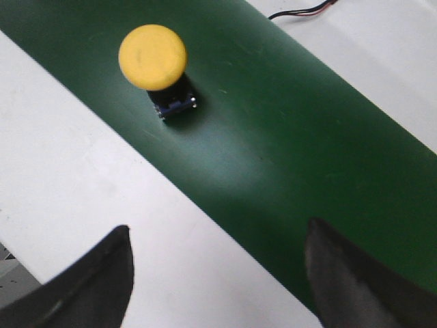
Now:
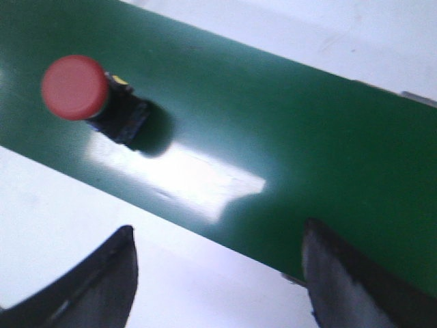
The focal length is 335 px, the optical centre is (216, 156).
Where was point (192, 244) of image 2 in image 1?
[258, 286]
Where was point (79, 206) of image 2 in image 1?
[156, 210]
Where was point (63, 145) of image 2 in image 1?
[187, 161]
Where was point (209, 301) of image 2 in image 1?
out of view
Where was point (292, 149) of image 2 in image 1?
[415, 245]
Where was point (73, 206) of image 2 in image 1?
[150, 207]
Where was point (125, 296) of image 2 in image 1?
on the gripper
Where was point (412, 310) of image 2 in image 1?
on the gripper
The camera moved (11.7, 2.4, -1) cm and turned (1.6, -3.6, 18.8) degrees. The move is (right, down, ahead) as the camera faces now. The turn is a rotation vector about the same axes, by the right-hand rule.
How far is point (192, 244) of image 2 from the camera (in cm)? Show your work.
Match in image 1: (258, 286)
Lens distortion: small
Corrected for the turn = (258, 286) rotated by (-1.6, 3.6, -18.8) degrees = (322, 274)
Shift in x = 322 - 192 = 130 px
Pixels from centre = 322 - 216 = 106 px
Depth = (focal length × move right - pixels from centre × move ahead) / shift = (335 × 11.7 - 106 × (-1)) / 130 = (3919.5 - (-106)) / 130 = 4025.5 / 130 = 31.0 cm
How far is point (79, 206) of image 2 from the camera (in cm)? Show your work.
Match in image 1: (156, 210)
Lens distortion: small
Corrected for the turn = (156, 210) rotated by (-1.6, 3.6, -18.8) degrees = (199, 232)
Shift in x = 199 - 79 = 120 px
Pixels from centre = 199 - 216 = -17 px
Depth = (focal length × move right - pixels from centre × move ahead) / shift = (335 × 11.7 - (-17) × (-1)) / 120 = (3919.5 - 17) / 120 = 3902.5 / 120 = 32.5 cm
